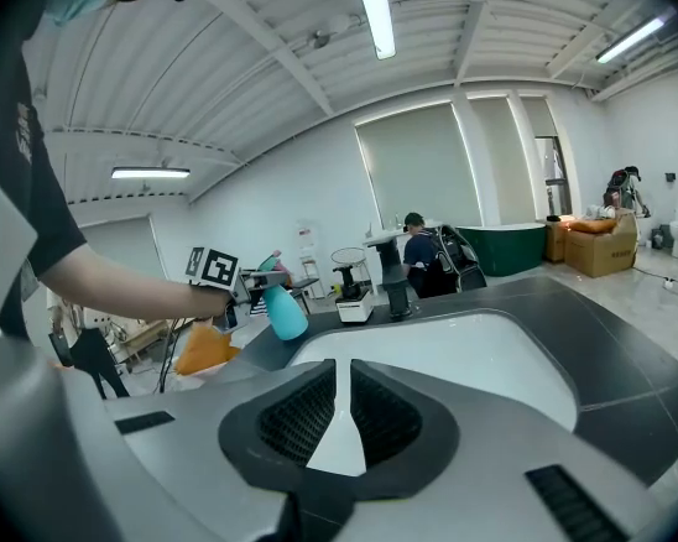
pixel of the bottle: [282, 311]
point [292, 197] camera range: 304 cm
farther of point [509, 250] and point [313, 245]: Point [313, 245]
